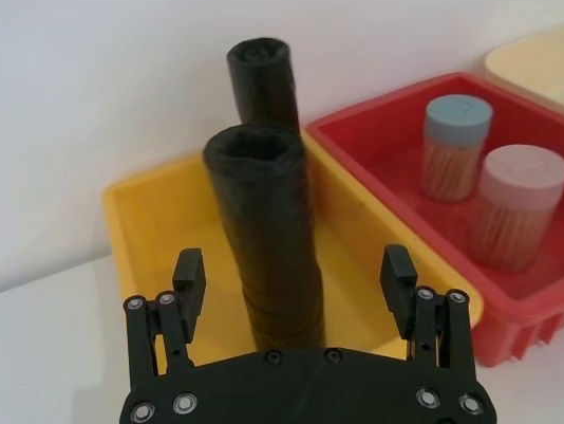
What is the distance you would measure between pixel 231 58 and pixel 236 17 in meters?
0.07

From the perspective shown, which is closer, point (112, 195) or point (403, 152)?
point (112, 195)

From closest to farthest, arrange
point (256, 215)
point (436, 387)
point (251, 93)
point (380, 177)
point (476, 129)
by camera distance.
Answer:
point (436, 387) < point (256, 215) < point (251, 93) < point (476, 129) < point (380, 177)

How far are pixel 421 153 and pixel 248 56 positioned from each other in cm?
24.9

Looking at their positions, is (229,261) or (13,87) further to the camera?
(229,261)

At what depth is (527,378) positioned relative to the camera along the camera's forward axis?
0.857 feet

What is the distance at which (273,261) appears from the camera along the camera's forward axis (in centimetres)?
20.4

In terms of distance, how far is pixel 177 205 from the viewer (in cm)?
38.9

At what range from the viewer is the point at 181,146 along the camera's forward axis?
1.243 ft

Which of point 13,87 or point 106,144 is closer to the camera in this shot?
point 13,87

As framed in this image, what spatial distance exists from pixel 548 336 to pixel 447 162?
159 millimetres

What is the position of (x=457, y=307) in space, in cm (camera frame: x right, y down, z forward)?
(6.3, 3.4, 14.7)

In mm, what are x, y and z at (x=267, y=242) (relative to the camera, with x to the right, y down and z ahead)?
(-7, 15, 196)

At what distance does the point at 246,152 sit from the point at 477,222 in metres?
0.21

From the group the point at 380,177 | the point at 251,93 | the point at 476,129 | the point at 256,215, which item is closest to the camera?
the point at 256,215

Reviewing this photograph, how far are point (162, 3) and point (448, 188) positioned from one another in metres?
0.28

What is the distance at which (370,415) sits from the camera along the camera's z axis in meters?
0.10

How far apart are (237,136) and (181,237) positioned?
0.733ft

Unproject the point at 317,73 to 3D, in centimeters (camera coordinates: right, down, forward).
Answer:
(3.2, -12.6, 38.3)

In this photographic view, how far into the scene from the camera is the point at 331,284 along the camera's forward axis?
0.34 meters

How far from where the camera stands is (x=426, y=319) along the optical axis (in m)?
0.14

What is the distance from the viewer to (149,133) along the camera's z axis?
1.183 ft

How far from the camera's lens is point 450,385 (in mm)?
110
